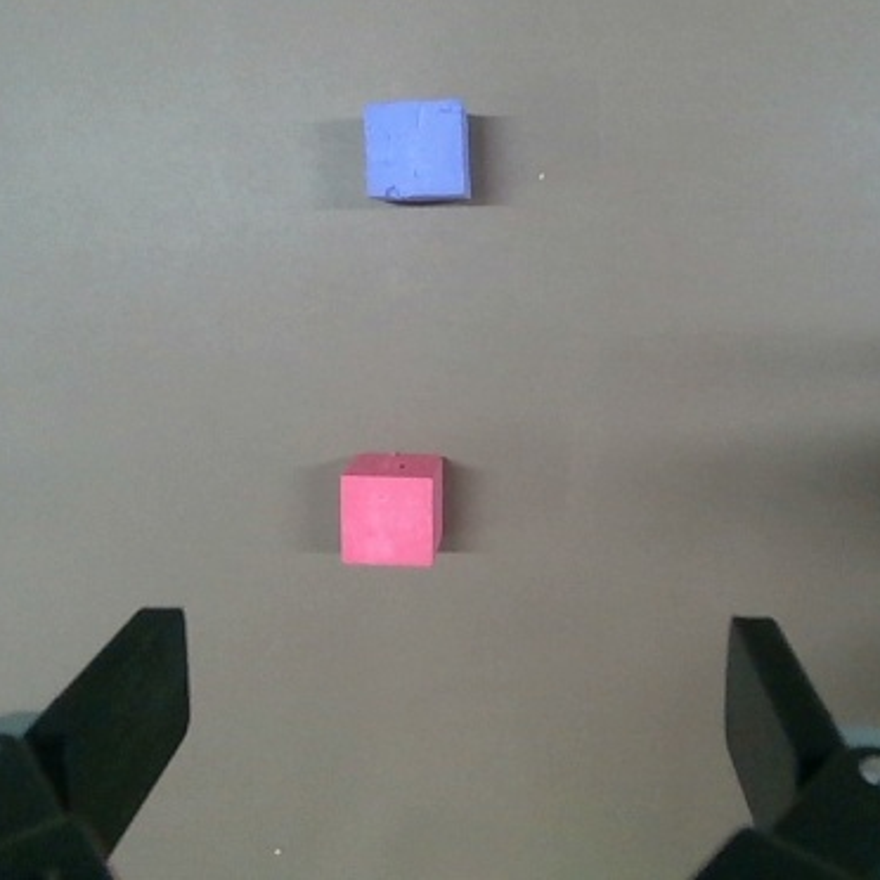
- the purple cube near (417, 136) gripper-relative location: left by 0.052 meters / up by 0.142 meters / forward by 0.419 meters
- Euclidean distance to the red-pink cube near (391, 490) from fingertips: 0.434 meters
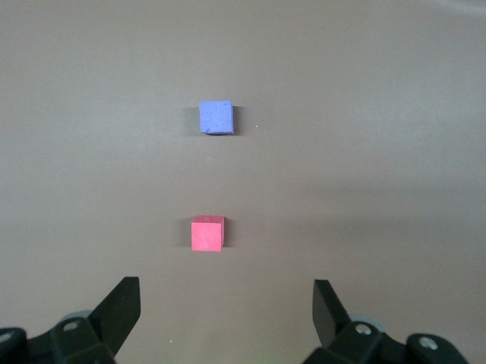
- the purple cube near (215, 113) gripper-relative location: left by 0.048 meters / up by 0.164 meters / forward by 0.413 meters
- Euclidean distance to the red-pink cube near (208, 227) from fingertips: 0.430 meters
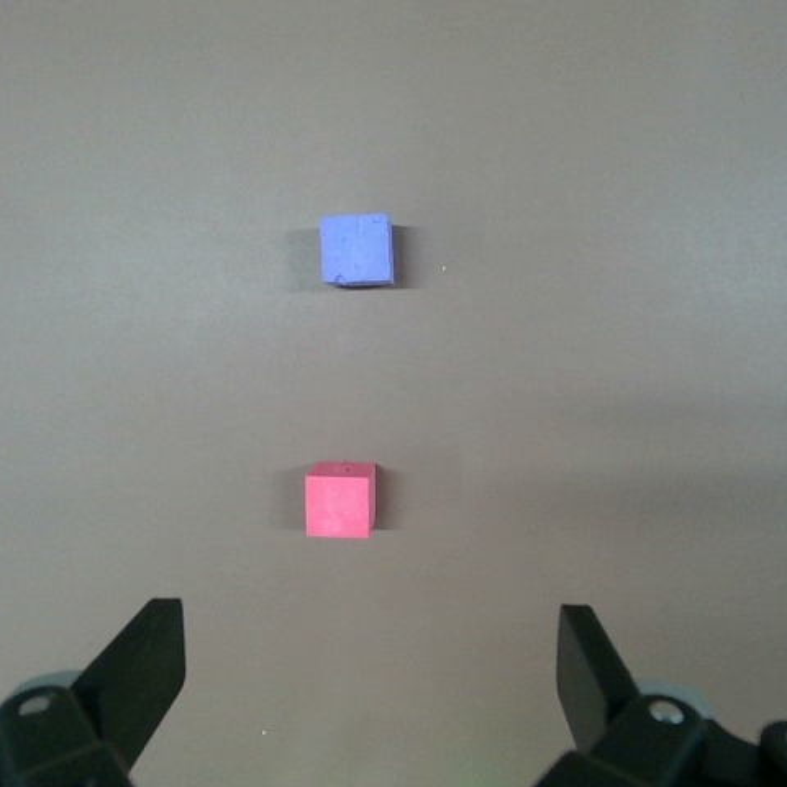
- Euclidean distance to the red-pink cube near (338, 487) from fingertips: 0.433 meters
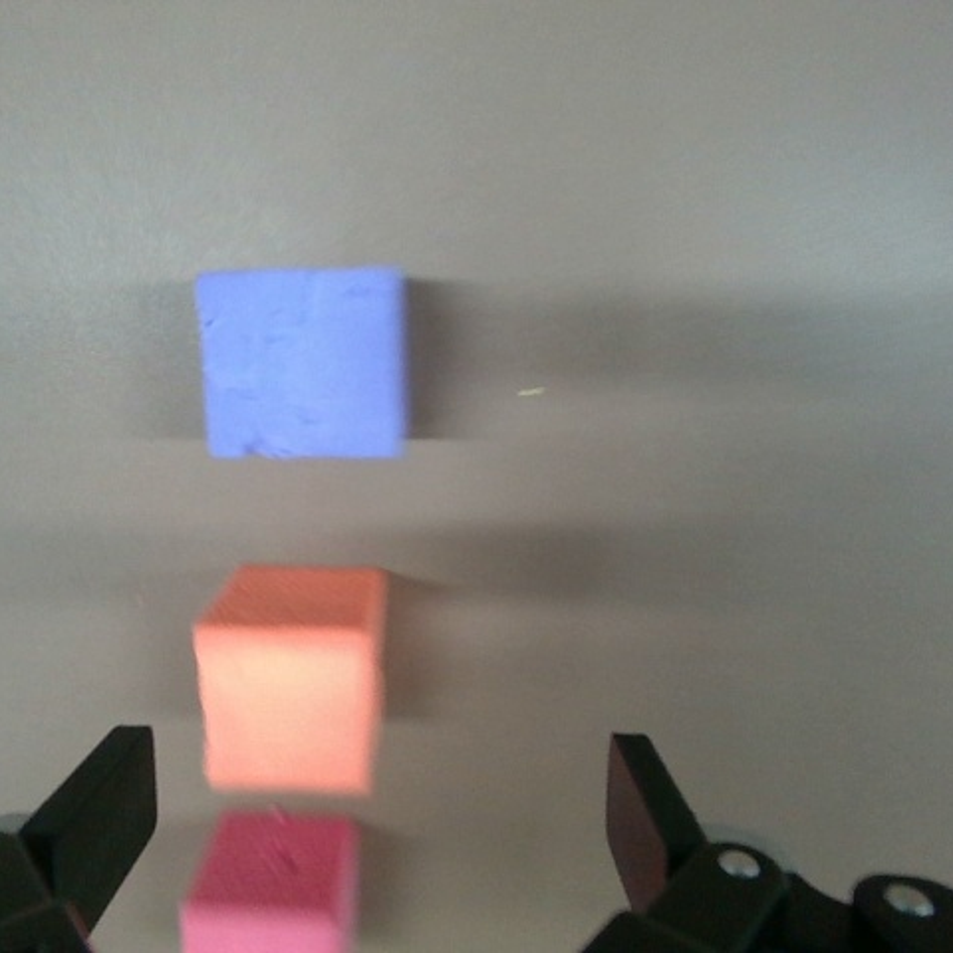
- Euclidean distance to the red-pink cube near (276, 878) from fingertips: 0.185 meters
